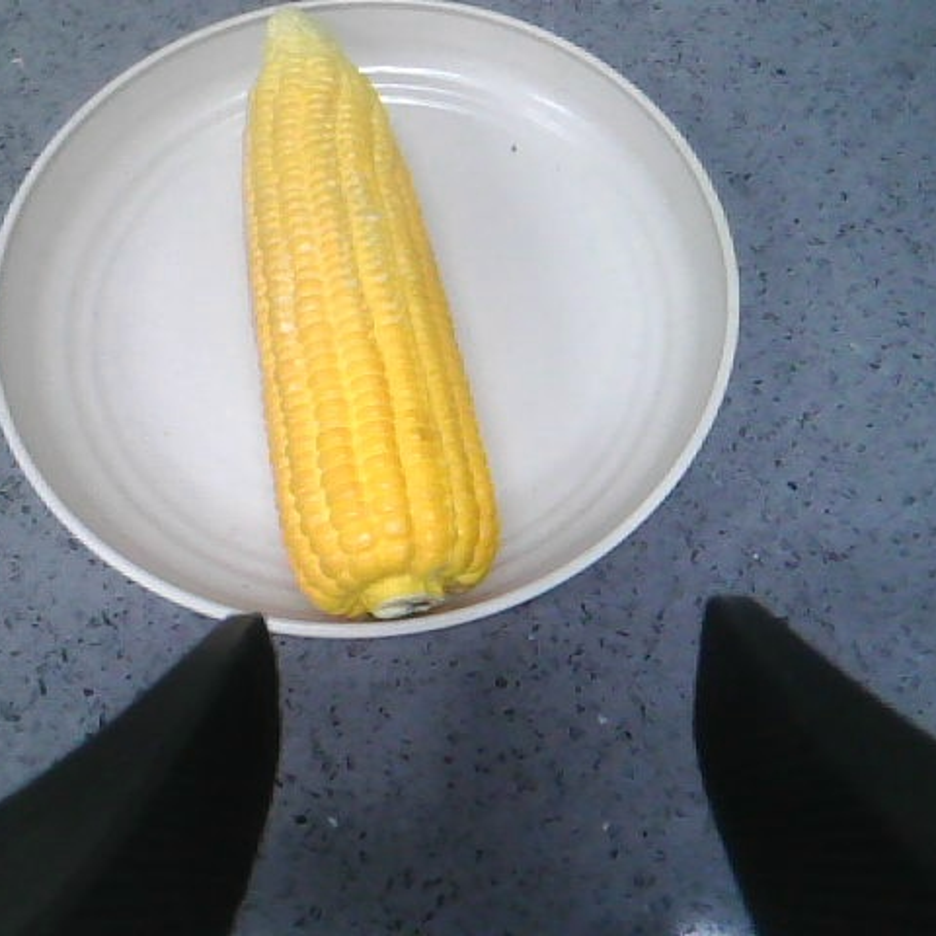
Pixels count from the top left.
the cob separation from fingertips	82 mm
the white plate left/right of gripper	right
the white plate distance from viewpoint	285 mm
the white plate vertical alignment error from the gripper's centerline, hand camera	up: 23 mm
